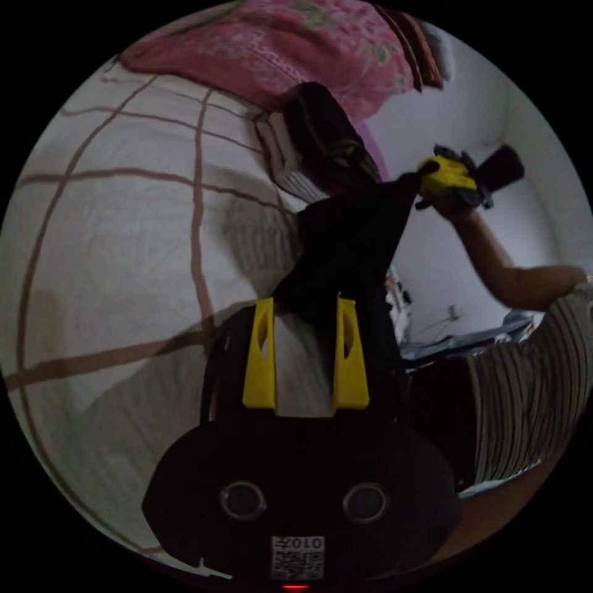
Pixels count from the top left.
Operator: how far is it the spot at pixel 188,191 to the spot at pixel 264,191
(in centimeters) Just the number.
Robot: 18.7
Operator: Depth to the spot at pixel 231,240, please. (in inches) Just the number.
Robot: 8.9
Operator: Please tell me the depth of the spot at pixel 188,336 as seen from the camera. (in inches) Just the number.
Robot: 5.8
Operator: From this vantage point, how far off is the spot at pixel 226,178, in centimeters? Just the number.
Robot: 24.5
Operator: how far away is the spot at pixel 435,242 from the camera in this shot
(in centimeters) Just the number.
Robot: 155.9
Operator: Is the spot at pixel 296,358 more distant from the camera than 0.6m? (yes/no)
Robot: No.
